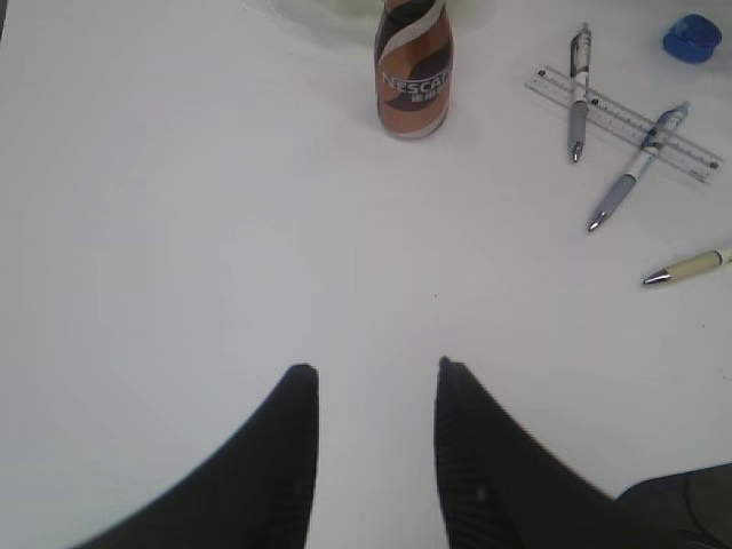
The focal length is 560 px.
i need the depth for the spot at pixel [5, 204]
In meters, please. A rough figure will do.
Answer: It's roughly 0.46 meters from the lens.
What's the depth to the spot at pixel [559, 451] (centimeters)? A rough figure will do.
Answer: 35 centimeters, roughly.
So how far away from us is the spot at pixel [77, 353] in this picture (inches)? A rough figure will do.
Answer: That's 16 inches.
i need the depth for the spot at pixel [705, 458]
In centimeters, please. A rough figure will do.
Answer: I'd estimate 35 centimeters.
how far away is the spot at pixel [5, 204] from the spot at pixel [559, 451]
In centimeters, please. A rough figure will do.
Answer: Roughly 45 centimeters in a straight line.
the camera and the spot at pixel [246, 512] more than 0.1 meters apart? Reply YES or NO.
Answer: NO
